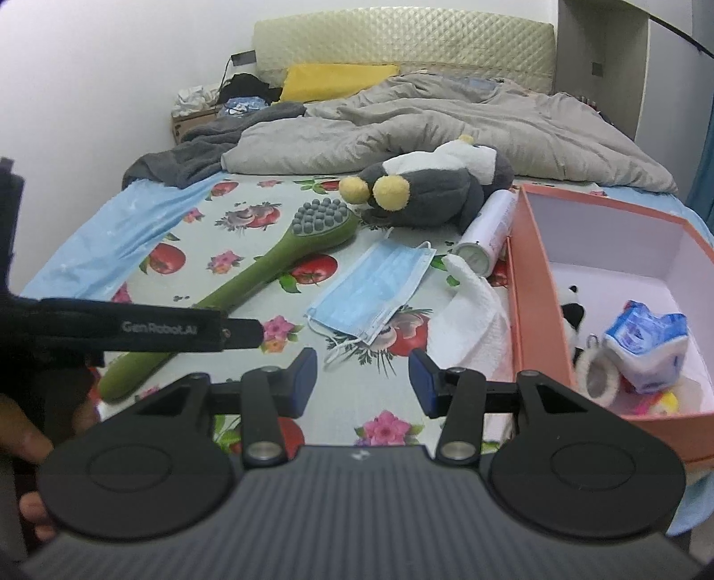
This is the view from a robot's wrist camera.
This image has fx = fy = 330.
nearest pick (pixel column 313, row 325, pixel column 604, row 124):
Pixel column 313, row 325.
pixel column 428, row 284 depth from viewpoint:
42.6 cm.
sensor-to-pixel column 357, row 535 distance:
3.7 cm.
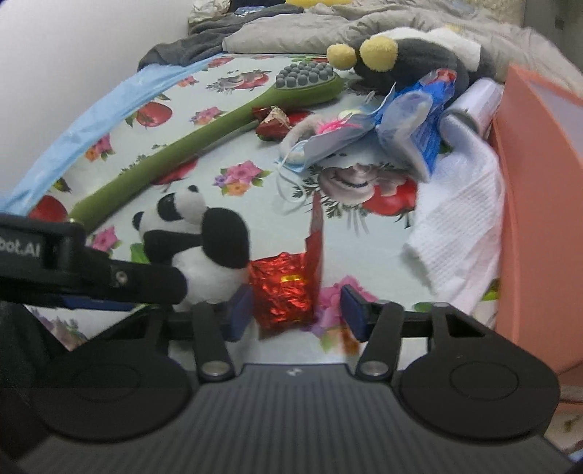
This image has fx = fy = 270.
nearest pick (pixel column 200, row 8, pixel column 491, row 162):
Pixel column 491, row 162.
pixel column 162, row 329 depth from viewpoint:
7.2 cm.
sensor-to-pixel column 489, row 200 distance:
17.3 cm.
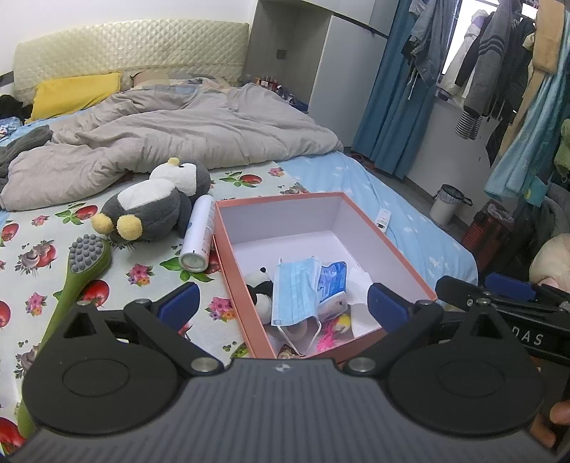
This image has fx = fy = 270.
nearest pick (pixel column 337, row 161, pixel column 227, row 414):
Pixel column 227, row 414.
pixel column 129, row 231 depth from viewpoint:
43.1 cm.
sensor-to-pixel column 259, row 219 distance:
57.3 cm.
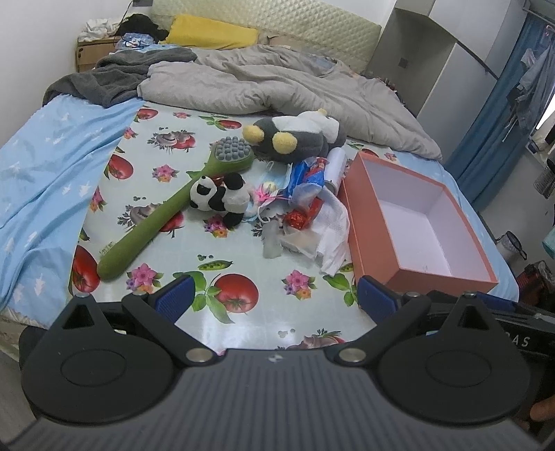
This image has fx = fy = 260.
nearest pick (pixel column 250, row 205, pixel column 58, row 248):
Pixel column 58, row 248.
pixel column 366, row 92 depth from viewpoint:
122.0 cm.
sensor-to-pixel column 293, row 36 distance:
165.0 cm.
